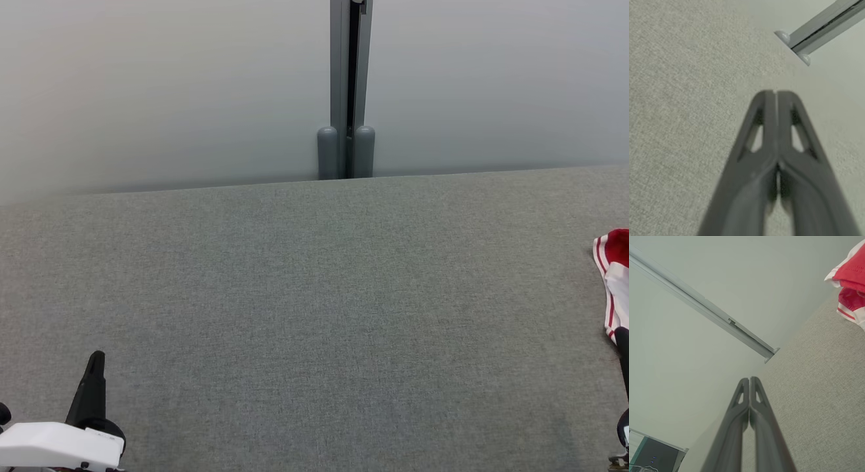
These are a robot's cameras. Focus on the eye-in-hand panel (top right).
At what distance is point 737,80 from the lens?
1.060 ft

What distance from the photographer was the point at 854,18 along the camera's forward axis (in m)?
0.760

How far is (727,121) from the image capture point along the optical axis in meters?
0.286

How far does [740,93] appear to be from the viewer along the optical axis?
1.039 feet

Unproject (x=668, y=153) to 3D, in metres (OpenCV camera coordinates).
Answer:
(-0.045, 0.021, 0.233)

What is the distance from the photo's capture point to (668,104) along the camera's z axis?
251 millimetres

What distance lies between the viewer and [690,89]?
274 mm

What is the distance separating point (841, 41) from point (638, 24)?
0.609 meters

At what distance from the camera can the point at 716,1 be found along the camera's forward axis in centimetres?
37.8

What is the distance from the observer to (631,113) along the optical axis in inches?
8.99

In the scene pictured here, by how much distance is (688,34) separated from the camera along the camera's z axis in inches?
12.04

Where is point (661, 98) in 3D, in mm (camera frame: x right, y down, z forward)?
(-54, -13, 250)

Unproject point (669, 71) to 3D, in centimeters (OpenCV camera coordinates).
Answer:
(-5.3, -3.3, 26.8)
